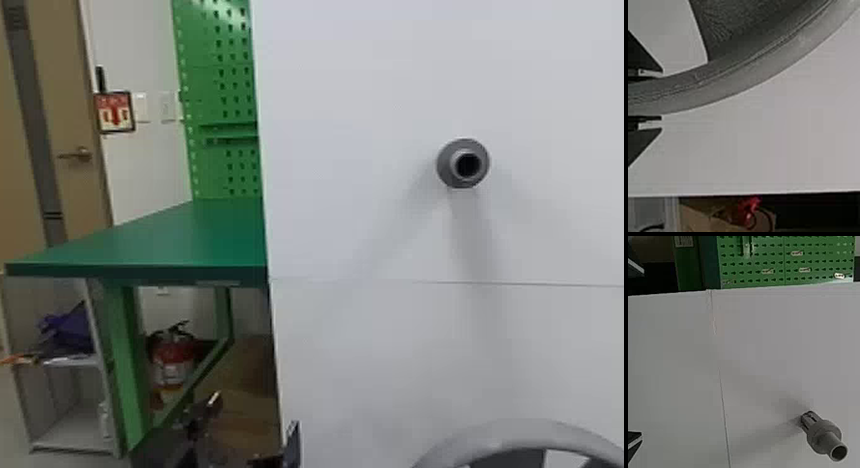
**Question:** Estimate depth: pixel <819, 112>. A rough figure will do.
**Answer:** 0.41 meters

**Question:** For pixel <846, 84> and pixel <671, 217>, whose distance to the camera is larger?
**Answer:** pixel <671, 217>

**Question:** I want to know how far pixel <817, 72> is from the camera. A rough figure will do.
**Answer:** 0.41 meters

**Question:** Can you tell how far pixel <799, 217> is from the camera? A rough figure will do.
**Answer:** 1.27 meters

